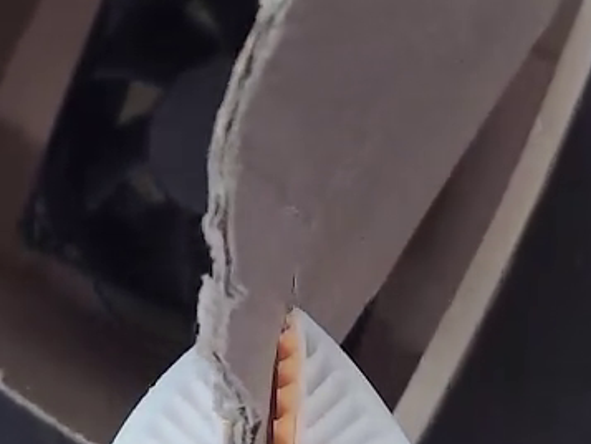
Operator: So which is further, the spot at pixel column 126, row 353 or the spot at pixel column 507, row 239?
1. the spot at pixel column 507, row 239 2. the spot at pixel column 126, row 353
Robot: 2. the spot at pixel column 126, row 353
Operator: Where along the depth axis is the spot at pixel column 181, row 342, counting from the camera?
1. 9.8 inches 2. 15.9 inches
Robot: 1. 9.8 inches
Operator: Quick one: the spot at pixel column 424, row 373 nearer the lens than the spot at pixel column 557, row 428?
1. Yes 2. No
Robot: 1. Yes
Operator: The spot at pixel column 153, row 88 closer than 4 inches to the lens?
1. No 2. Yes
Robot: 1. No
Operator: What is the depth value of the spot at pixel column 374, row 368?
1. 21.1 inches 2. 6.4 inches 3. 9.5 inches 4. 14.1 inches
Robot: 3. 9.5 inches
